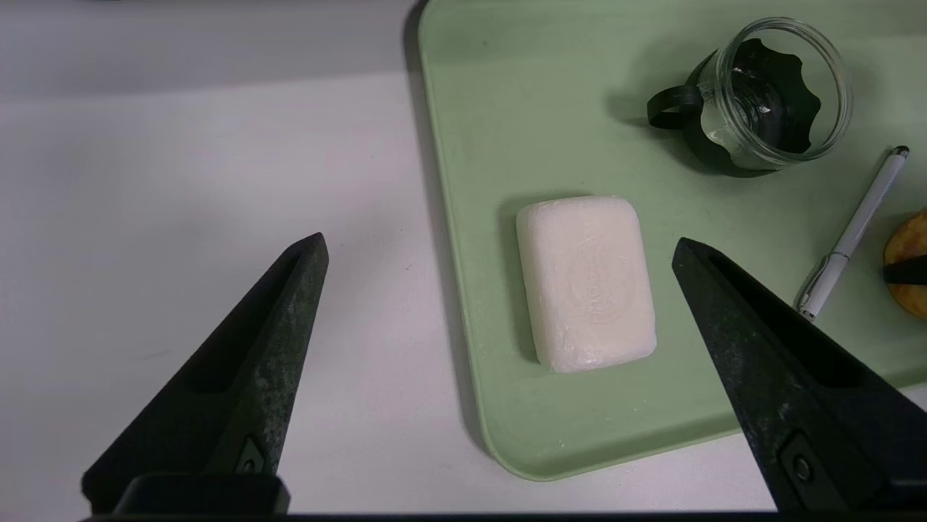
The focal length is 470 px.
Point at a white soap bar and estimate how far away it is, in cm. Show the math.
Location: (586, 280)
Edge pixels: (572, 197), (601, 367)
Size in pixels = √((601 - 572)² + (367 - 197)²) = 172 px
Physical size ≈ 8.5 cm
Distance from the camera = focal length × physical size / size in pixels = 470 × 8.5 / 172 = 23.2 cm
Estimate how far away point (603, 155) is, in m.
0.269
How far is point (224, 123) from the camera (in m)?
0.237
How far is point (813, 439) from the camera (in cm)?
7.4
